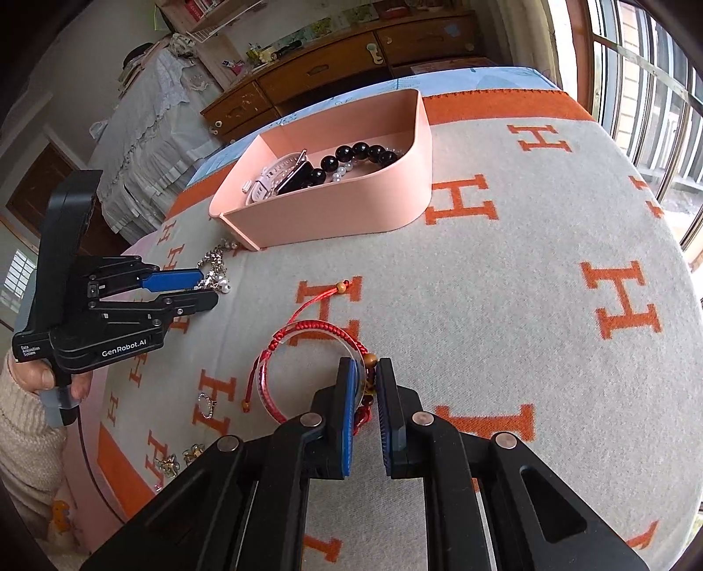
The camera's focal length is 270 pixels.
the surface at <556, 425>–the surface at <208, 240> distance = 0.34 meters.
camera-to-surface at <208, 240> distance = 0.27 meters.
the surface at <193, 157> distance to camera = 0.99 meters.
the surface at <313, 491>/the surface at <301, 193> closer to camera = The surface at <313, 491>.
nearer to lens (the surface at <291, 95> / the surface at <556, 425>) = The surface at <556, 425>.
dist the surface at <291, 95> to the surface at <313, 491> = 1.19 meters.
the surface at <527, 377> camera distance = 0.10 meters.
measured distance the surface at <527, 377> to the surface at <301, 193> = 0.16 meters.
